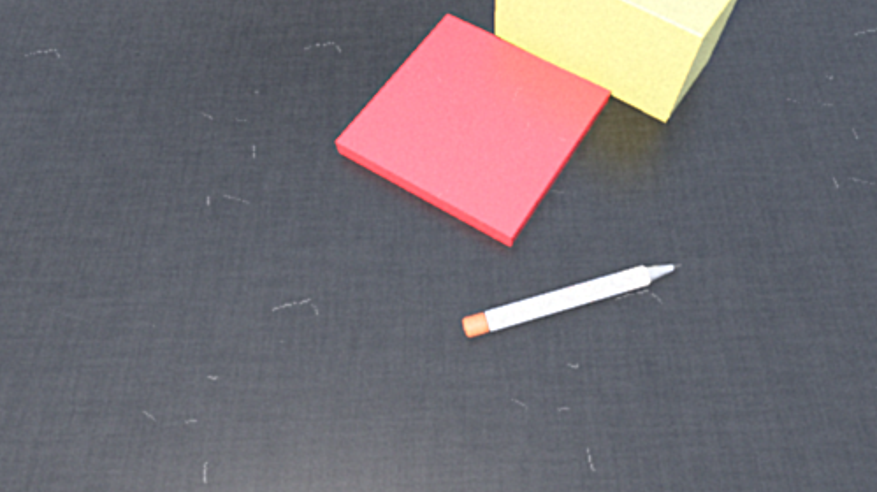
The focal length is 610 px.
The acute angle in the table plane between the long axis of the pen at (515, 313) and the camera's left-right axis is 15 degrees.
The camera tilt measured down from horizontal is 64 degrees.
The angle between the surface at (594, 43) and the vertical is 0 degrees.
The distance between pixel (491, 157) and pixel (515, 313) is 79mm.
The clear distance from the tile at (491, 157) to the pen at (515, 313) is 29mm.
